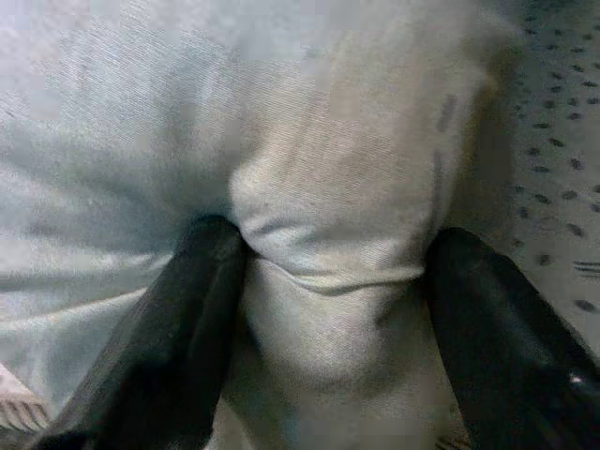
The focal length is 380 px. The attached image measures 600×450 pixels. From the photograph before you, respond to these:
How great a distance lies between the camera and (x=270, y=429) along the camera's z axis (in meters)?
0.089

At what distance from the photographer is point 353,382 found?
0.082 meters

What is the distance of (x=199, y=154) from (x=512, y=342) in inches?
2.54

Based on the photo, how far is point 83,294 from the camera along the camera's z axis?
0.319 ft

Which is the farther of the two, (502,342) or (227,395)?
(227,395)

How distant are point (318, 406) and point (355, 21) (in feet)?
0.262

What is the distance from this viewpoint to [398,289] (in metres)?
0.081

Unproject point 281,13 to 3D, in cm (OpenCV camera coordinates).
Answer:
(-0.4, -3.7, 6.8)

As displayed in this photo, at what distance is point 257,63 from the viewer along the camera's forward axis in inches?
2.74

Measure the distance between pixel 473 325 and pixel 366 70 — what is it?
0.052 metres

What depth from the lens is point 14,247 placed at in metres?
0.093

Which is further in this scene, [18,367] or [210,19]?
[18,367]

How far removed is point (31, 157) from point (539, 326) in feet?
0.329

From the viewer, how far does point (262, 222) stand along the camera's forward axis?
0.080 metres

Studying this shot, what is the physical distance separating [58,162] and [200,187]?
2.9 centimetres

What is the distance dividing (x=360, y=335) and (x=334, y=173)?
0.033 meters

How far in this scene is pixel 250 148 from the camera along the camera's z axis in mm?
75

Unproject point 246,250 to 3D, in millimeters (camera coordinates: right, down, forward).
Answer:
(-13, 7, 90)

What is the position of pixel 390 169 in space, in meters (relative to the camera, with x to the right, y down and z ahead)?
(0.016, -0.009, 0.071)

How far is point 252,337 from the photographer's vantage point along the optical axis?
0.284 ft
